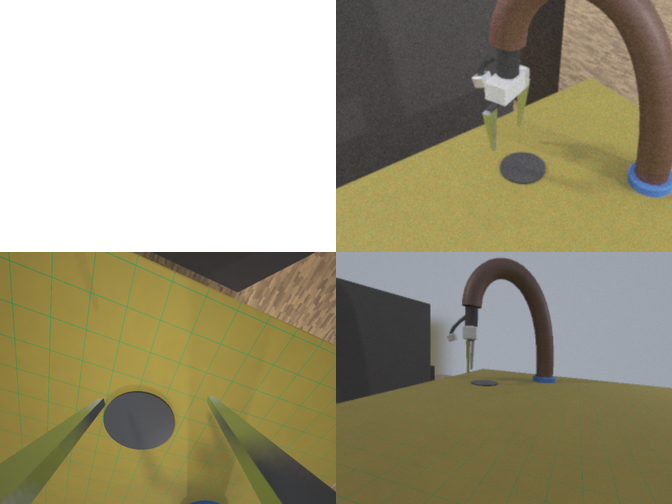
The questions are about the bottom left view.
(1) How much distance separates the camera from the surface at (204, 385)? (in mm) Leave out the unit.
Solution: 152
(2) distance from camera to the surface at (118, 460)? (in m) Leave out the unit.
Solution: 0.198
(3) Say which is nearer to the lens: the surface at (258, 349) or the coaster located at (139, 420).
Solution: surface at (258, 349)
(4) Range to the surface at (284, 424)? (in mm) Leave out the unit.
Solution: 175
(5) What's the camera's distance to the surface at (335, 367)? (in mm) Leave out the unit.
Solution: 146
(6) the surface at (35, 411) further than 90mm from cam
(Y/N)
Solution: Y.
